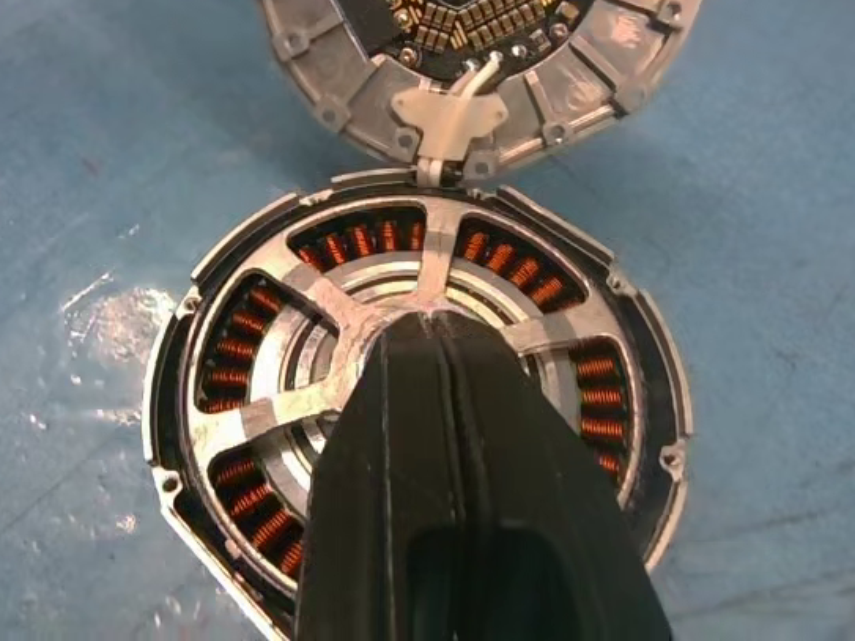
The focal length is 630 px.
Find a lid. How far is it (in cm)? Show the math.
Position in the image: (463, 27)
Edge pixels: (271, 35), (684, 35)
Apparent size = 684 - 271 = 413 px
Physical size: about 8.6 cm
Distance = focal length * physical size / apparent size = 630 * 8.6 / 413 = 13.1 cm
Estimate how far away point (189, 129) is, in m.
0.19
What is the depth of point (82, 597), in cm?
12.4
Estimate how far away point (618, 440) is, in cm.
11.1
